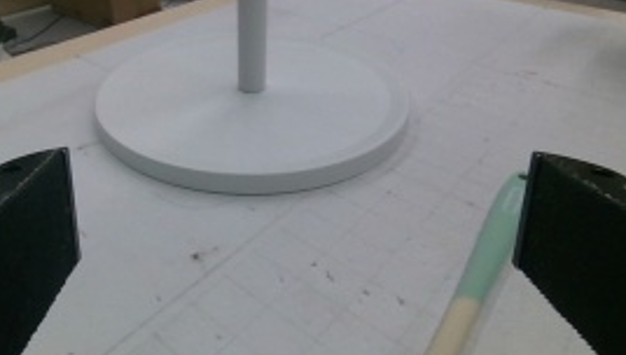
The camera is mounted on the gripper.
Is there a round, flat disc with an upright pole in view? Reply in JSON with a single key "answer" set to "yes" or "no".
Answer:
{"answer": "yes"}
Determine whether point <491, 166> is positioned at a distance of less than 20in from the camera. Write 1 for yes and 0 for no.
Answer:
1
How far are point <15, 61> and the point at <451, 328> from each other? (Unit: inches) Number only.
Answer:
15.0
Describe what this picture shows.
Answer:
Between two dark gripper fingers, a pale, marked work surface holds a round white base with an upright pole and a long object that is part mint green and part cream.
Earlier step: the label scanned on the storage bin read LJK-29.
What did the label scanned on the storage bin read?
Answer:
The label on the storage bin read LJK-29.
